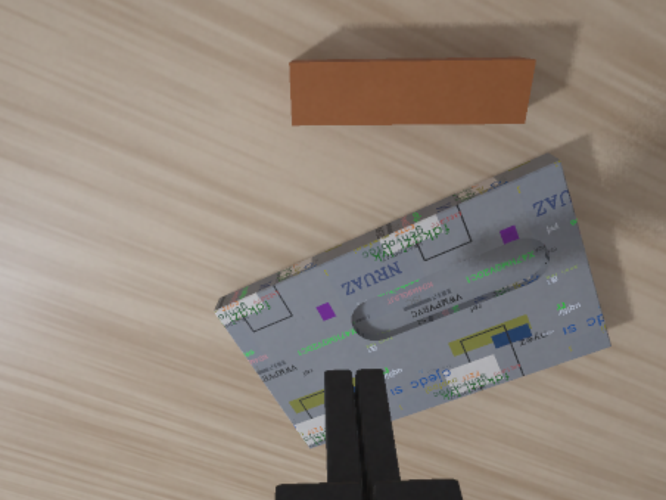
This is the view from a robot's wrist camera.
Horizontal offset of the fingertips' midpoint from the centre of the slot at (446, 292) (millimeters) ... 33
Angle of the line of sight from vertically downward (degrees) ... 24
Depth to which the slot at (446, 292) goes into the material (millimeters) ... 4
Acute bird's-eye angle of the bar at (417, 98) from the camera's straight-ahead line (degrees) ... 88
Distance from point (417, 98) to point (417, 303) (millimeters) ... 69
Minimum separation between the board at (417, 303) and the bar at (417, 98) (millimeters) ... 16
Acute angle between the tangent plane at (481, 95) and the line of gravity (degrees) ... 90
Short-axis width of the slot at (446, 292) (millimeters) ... 17
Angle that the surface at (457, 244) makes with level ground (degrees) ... 0
